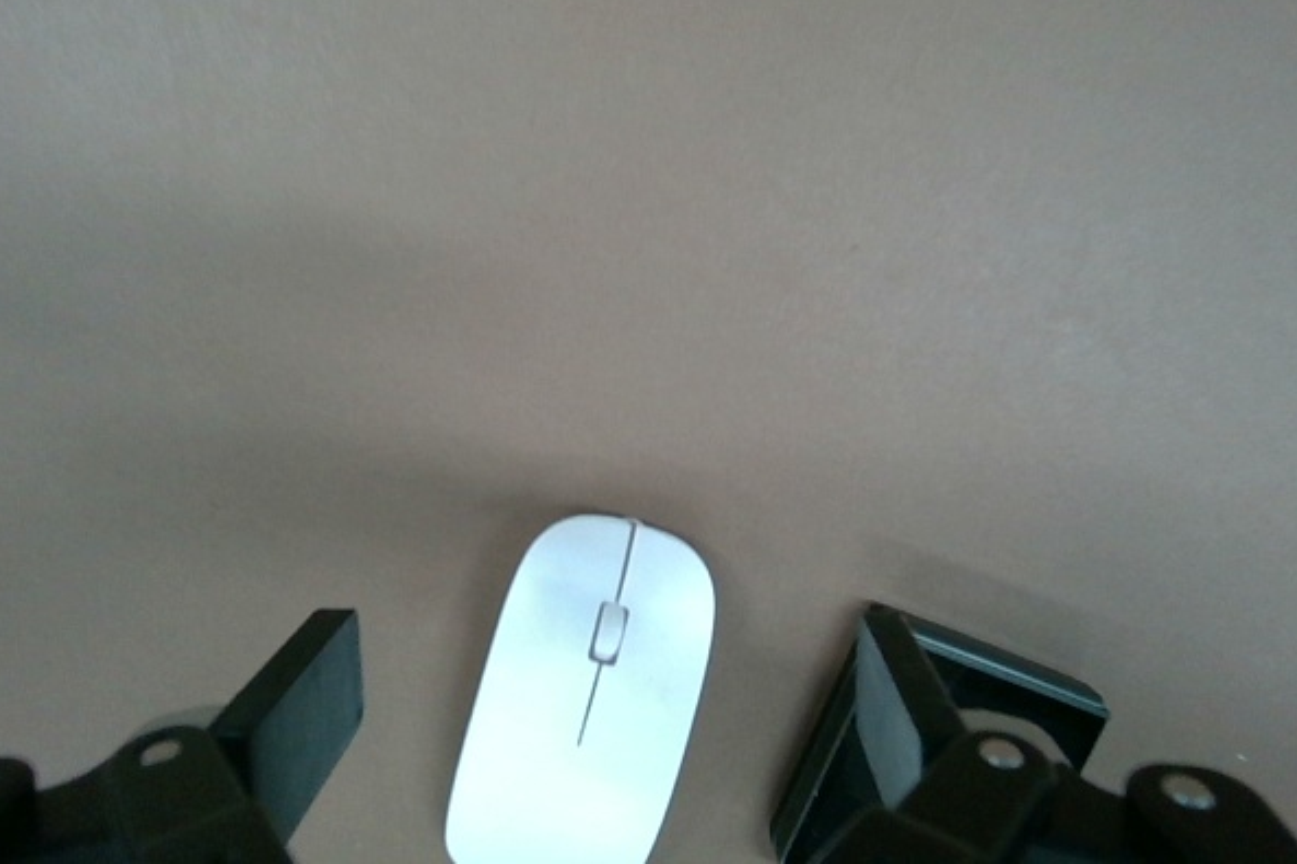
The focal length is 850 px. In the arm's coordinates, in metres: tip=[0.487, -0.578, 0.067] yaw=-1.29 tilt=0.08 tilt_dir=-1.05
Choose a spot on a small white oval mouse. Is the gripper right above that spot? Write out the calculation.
Small white oval mouse: at (585, 685)
Where the gripper would land: (607, 579)
Offset right in the image ~ -0.007 m
Offset up in the image ~ -0.026 m
Image right, in the arm's axes = (cos(yaw), sin(yaw)) = (cos(-1.29), sin(-1.29)) = (0.277, -0.961)
Image up, in the arm's axes = (-sin(yaw), cos(yaw)) = (0.961, 0.277)
Move = offset right * image right + offset up * image up = -0.007 * (0.277, -0.961) + (-0.026) * (0.961, 0.277) = (-0.027, 0.000) m
Target = tip + move = (0.487, -0.578) + (-0.027, 0.000) = (0.460, -0.578) m
Length of the move = sqrt((-0.027)**2 + 0.000**2) = 0.027 m
Lined up (within 0.02 m)? 0.027 >= 0.02, so no
